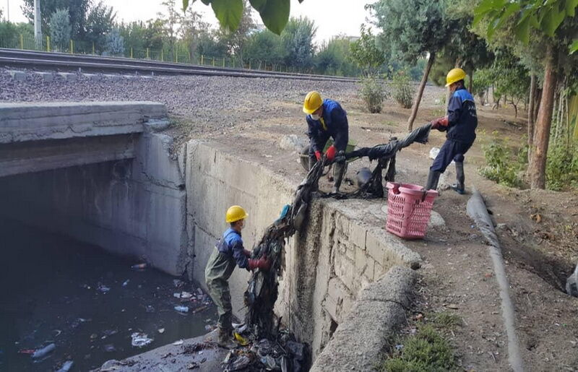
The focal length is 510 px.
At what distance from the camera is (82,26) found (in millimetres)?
36844

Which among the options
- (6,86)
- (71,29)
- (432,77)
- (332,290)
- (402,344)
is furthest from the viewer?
(71,29)

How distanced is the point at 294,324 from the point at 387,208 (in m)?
2.26

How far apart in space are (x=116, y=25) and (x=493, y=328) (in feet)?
135

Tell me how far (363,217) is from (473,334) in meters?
2.29

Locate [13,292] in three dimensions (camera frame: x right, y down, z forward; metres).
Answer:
(-5.12, 1.97, 9.48)

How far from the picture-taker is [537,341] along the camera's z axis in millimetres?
3609

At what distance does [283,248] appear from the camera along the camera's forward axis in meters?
6.42

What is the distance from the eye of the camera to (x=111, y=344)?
804 centimetres

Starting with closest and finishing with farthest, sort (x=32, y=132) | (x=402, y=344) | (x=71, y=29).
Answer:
(x=402, y=344) → (x=32, y=132) → (x=71, y=29)

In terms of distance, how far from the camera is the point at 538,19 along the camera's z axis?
120 inches

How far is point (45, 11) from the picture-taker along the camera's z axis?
36.1 m

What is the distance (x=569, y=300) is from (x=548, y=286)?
24 cm

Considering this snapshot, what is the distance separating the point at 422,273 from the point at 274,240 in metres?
2.29

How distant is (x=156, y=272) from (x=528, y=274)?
789 centimetres

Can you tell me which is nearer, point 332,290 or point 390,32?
point 332,290

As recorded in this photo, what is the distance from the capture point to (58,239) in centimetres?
1212

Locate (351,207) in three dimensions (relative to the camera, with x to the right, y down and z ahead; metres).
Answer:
(0.75, 0.26, 6.09)

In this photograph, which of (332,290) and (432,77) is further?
(432,77)

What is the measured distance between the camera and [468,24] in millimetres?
10922

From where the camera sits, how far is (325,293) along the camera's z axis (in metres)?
6.23

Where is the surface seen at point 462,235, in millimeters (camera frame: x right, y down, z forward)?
(1869, 539, 5508)

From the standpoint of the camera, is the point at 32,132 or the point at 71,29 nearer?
the point at 32,132
